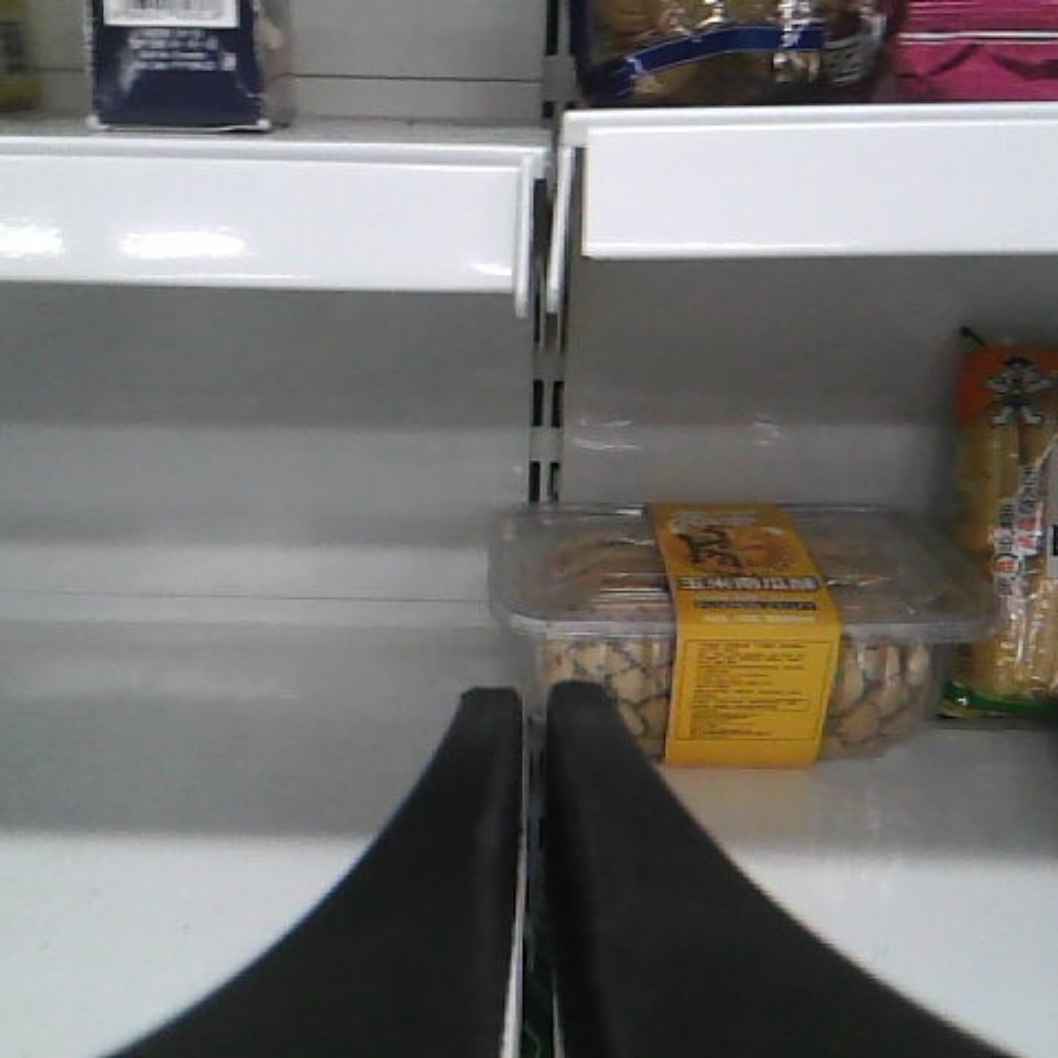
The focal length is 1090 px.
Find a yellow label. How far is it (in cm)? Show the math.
Position in the image: (757, 616)
Edges: (678, 638), (841, 630)
Apparent span = √((841 - 678)² + (638 - 630)²) = 163 px
Real span ≈ 7.2 cm
Depth = focal length × real span / apparent span = 1090 × 7.2 / 163 = 48.1 cm
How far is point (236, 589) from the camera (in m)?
0.672
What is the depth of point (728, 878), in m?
0.079
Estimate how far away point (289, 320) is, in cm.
61.0
